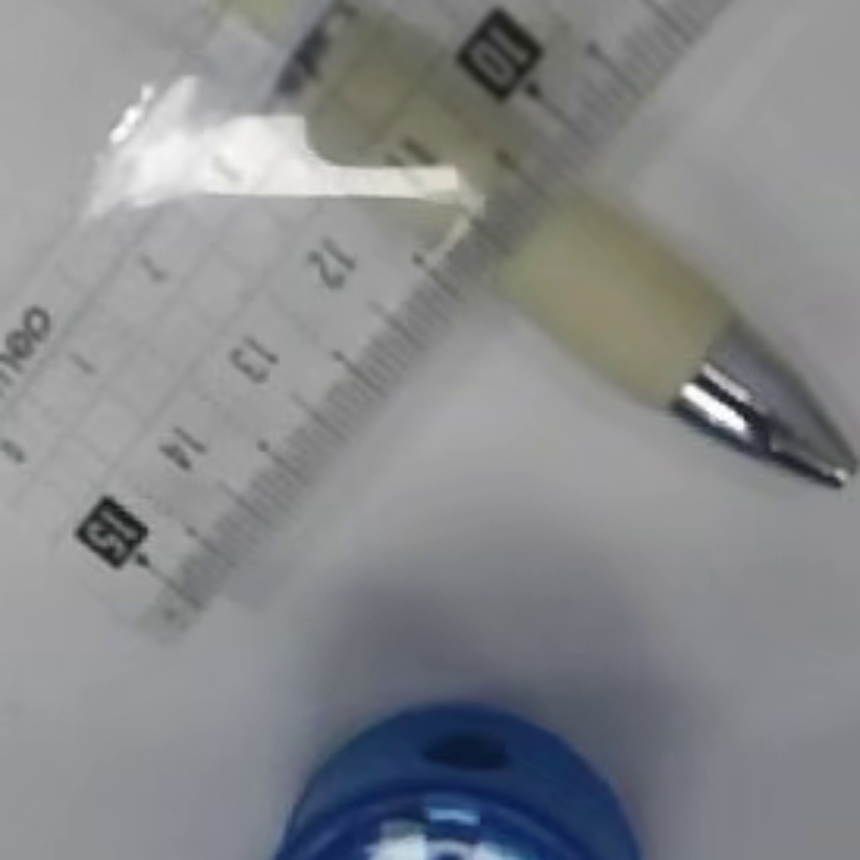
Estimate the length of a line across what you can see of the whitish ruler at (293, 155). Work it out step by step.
Actual size ≈ 2.8 cm
Edge pixels: (184, 62), (463, 300)
Size in pixels = √((463 − 184)² + (300 − 62)²) = 367 px
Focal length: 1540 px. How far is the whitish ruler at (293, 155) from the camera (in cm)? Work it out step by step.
Depth = focal length × actual size / size in pixels = 1540 × 2.8 / 367 = 11.7 cm
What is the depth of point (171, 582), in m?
0.133
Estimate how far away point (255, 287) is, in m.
0.124
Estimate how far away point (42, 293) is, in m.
0.127
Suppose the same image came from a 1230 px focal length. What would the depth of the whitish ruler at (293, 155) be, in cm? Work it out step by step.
Depth = focal length × actual size / size in pixels = 1230 × 2.8 / 367 = 9.4 cm
